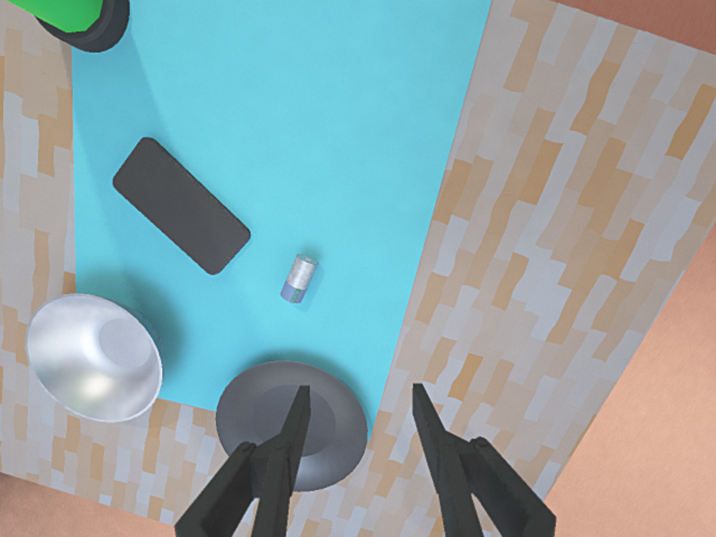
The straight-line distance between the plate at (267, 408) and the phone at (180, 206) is 27 centimeters.
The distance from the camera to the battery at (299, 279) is 31 centimeters.
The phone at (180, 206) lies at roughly 32 centimeters from the camera.
